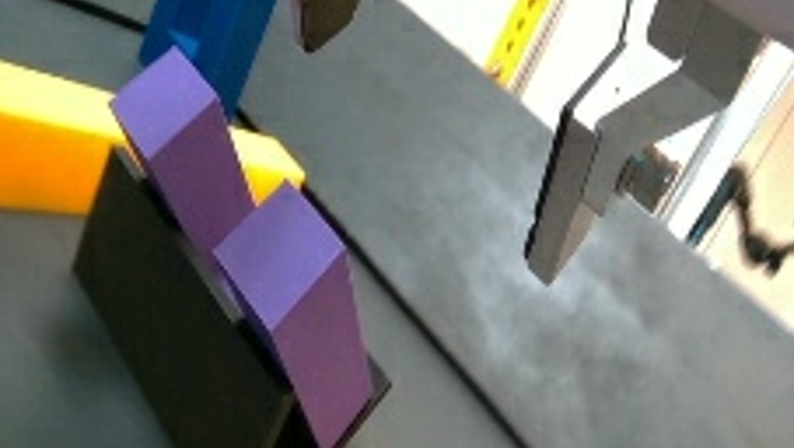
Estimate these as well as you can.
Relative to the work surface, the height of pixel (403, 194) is 47 mm.
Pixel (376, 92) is 81 mm above the work surface.
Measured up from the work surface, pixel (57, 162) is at 21 mm.
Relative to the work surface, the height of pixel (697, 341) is 106 mm.
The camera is 149 mm above the work surface.
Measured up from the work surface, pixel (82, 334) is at 0 mm.
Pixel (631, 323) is 87 mm above the work surface.
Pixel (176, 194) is 61 mm above the work surface.
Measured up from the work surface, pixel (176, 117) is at 82 mm.
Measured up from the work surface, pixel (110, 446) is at 0 mm.
